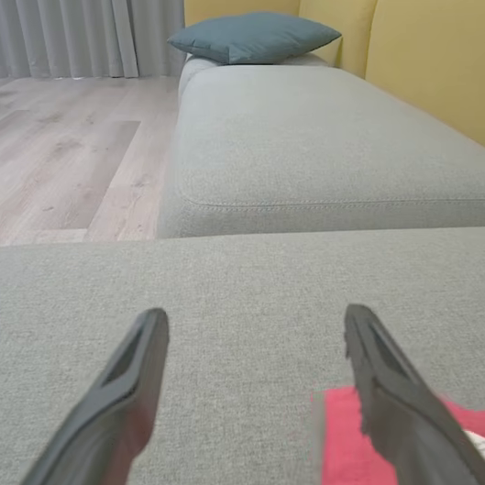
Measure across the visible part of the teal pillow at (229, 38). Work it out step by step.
Real size ≈ 63.1 cm
Opposite edges: (170, 38), (336, 38)
Size in the image = 336 - 170 = 166 px
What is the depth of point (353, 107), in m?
0.915
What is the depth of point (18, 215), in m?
1.321
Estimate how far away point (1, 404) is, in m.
0.245
